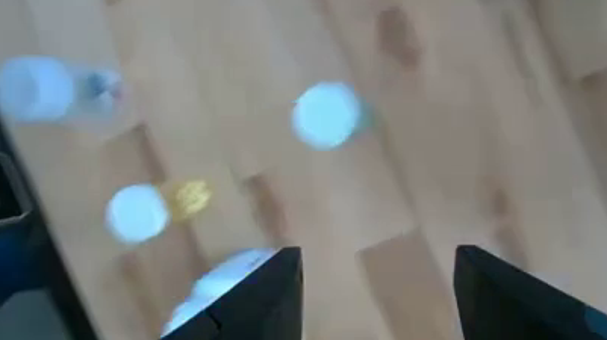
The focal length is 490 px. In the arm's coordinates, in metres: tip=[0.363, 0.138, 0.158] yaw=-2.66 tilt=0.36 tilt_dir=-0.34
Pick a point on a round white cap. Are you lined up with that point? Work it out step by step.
Round white cap: at (35, 82)
Spot straight below the gripper: (435, 188)
Error right in the picture ≈ -0.187 m
Error up in the picture ≈ 0.054 m
Picture right, in the arm's axes = (cos(yaw), sin(yaw)) = (cos(-2.66), sin(-2.66)) = (-0.886, -0.463)
Picture up, in the arm's axes = (-sin(yaw), cos(yaw)) = (0.463, -0.886)
Move = error right × picture right + error up × picture up = -0.187 × (-0.886, -0.463) + 0.054 × (0.463, -0.886) = (0.191, 0.039) m
Goal = tip + move = (0.363, 0.138) + (0.191, 0.039) = (0.554, 0.177) m
Distance to move = √(0.191² + 0.039²) = 0.195 m
Lined up (within 0.02 m)? 0.195 ≥ 0.02, so no
